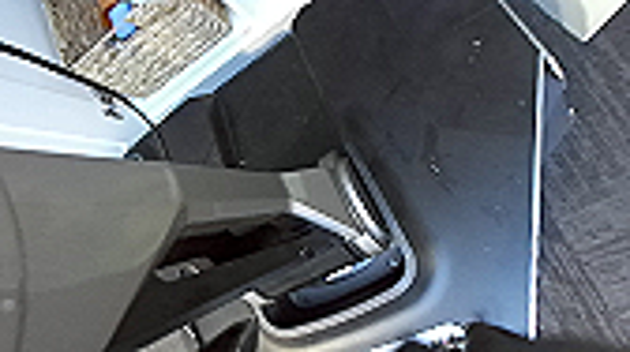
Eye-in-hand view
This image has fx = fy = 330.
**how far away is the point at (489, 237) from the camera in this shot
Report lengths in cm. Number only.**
34.8

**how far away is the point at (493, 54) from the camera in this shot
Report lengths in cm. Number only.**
37.1

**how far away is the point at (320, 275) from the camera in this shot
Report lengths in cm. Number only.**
38.0

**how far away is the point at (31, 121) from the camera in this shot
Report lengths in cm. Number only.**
59.8

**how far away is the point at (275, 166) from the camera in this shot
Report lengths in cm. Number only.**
50.1

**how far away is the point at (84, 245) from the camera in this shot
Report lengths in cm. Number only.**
10.5

